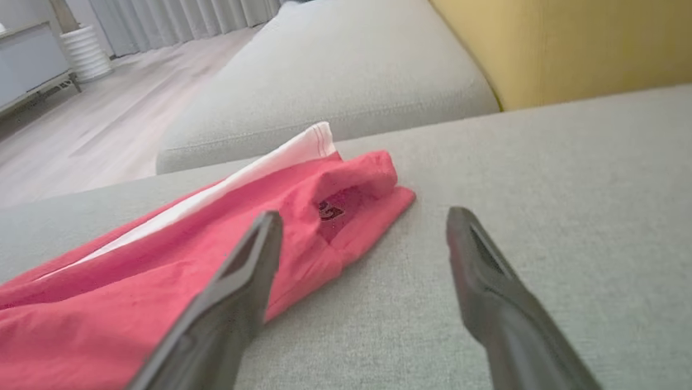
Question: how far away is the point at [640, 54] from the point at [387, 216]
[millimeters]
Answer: 414 millimeters

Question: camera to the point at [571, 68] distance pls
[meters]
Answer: 0.49 meters

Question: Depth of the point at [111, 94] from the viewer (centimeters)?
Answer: 262 centimeters

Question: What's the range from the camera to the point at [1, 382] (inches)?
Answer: 7 inches

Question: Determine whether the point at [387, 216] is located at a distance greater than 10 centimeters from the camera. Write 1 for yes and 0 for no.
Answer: 1

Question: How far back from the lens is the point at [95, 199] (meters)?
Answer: 0.46 meters

